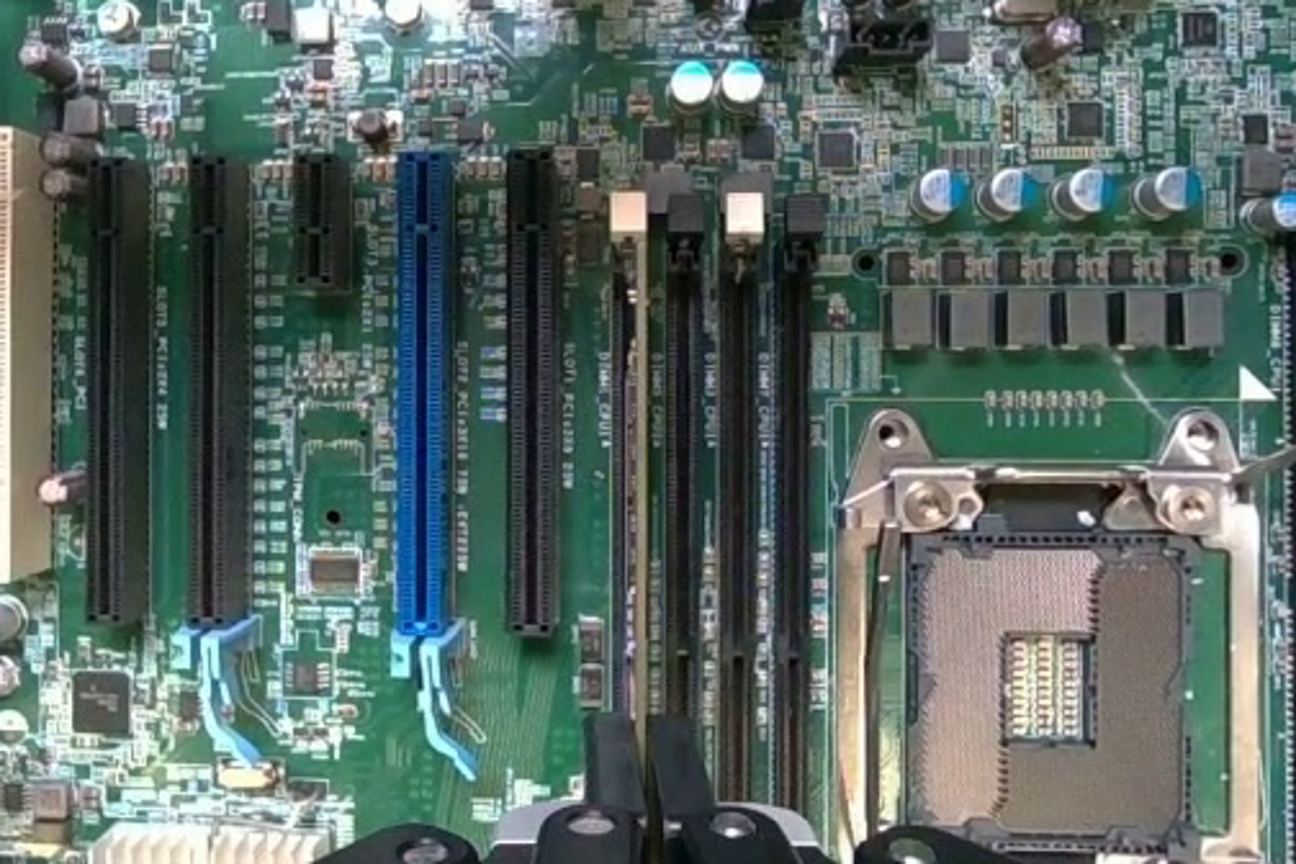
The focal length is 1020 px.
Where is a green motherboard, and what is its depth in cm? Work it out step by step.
Pixel: (803, 320)
Edge pixels: (51, 426), (1283, 421)
Size in the image = √((1283 − 51)² + (426 − 421)²) = 1232 px
True size ≈ 23.7 cm
Distance from the camera = focal length × true size / size in the image = 1020 × 23.7 / 1232 = 19.6 cm
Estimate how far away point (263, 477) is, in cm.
20.0
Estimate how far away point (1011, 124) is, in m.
0.19
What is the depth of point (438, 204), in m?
0.19
